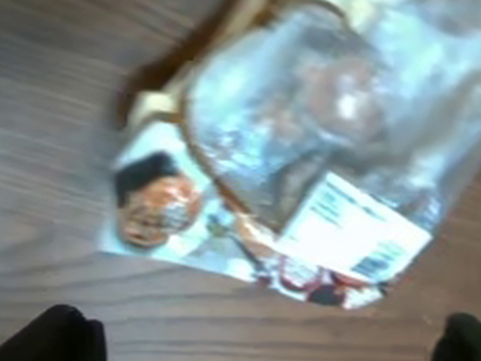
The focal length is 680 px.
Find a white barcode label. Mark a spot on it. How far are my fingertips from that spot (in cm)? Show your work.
Where the fingertips would meet: pixel (255, 344), depth ≈ 9.5 cm
White barcode label: pixel (350, 236), depth ≈ 26.8 cm
Forward = object depth − fingertip depth = 26.8 − 9.5 = 17.3 cm
Right of the fingertips ≈ 3.6 cm
Down from the fingertips ≈ 1.8 cm
Straight-line distance = √(forward² + right² + down²) = √(17.3² + 3.6² + 1.8²) = 17.8 cm
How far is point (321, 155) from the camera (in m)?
0.26
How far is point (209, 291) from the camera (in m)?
0.32
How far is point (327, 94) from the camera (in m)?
0.25
